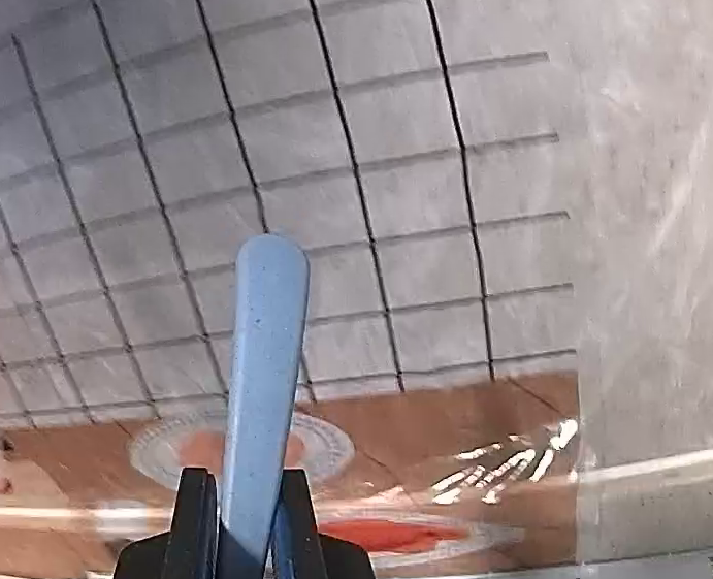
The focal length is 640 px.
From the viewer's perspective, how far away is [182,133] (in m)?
0.240

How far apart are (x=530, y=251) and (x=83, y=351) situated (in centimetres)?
21.2

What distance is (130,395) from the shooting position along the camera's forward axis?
296mm

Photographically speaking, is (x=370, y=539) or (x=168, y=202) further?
(x=370, y=539)

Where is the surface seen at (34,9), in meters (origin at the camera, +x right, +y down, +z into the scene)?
(-0.127, -0.118, 0.219)

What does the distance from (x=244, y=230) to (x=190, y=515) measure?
16.9 cm

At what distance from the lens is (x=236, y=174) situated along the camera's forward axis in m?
0.246

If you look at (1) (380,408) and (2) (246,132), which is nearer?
(2) (246,132)

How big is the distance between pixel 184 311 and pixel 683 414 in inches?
9.41

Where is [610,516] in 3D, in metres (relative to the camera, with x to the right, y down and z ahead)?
(0.130, 0.109, 0.285)

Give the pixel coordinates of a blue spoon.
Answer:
[264,368]

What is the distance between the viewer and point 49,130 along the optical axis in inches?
9.53

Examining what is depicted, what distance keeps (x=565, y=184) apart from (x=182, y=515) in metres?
0.192

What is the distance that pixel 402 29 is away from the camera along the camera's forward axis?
217 millimetres

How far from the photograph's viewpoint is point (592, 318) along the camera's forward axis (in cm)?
25.7

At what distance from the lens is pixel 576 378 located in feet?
0.883

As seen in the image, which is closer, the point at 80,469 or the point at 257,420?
the point at 257,420

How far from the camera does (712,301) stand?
0.248 meters
